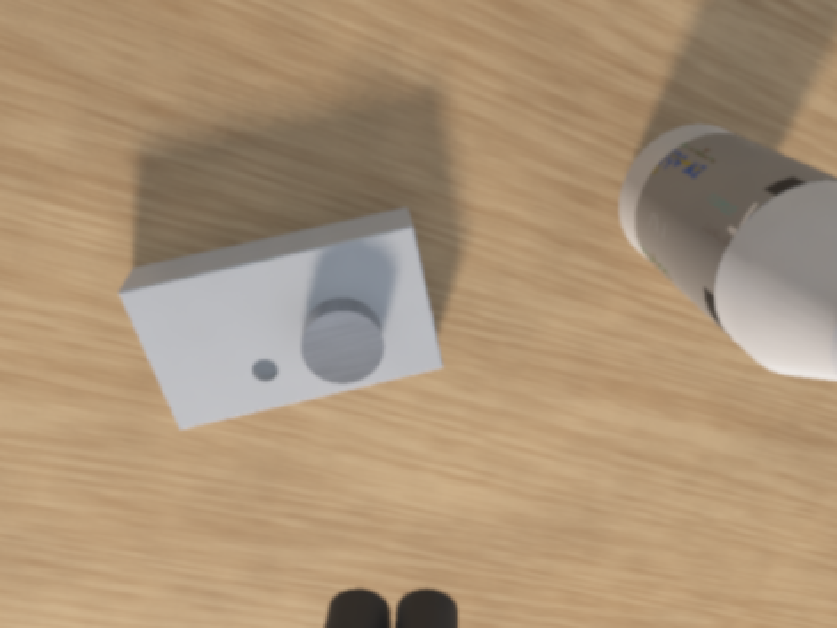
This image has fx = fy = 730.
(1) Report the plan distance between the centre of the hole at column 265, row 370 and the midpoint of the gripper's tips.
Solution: 3.7 cm.
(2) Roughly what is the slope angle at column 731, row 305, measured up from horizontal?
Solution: 89°.
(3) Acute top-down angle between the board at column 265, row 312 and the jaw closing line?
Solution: 10°.
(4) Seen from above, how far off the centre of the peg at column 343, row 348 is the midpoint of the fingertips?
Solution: 1.0 cm.
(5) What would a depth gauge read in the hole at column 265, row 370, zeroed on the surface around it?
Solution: 0.4 cm.
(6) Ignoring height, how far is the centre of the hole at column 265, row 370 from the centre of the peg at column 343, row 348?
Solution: 2.8 cm.
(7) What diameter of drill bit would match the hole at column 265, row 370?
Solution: 0.8 cm.
